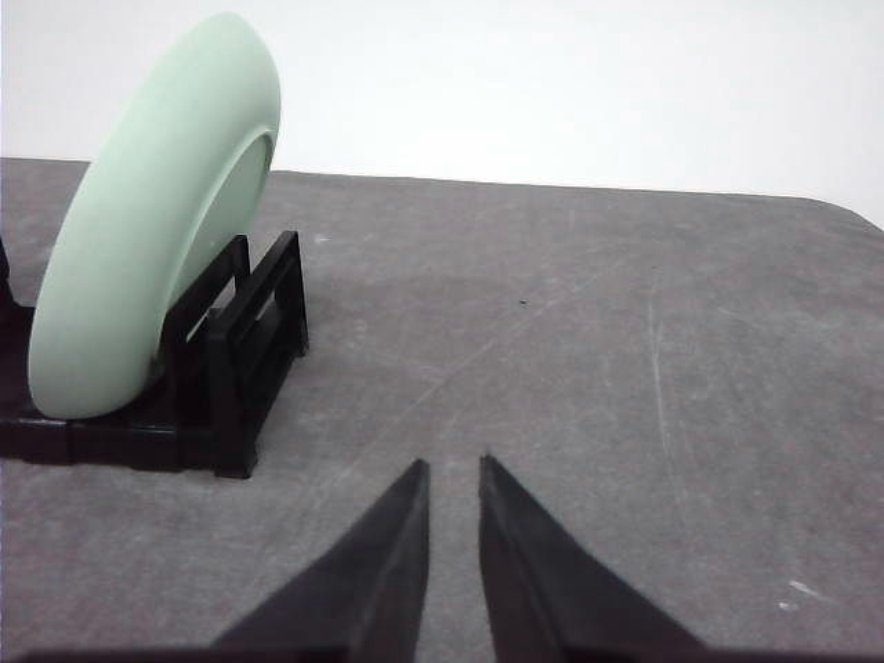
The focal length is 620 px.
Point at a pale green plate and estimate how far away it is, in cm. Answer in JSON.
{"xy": [173, 185], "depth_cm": 22.1}
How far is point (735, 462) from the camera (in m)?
0.322
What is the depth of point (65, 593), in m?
0.239
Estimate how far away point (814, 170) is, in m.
0.699
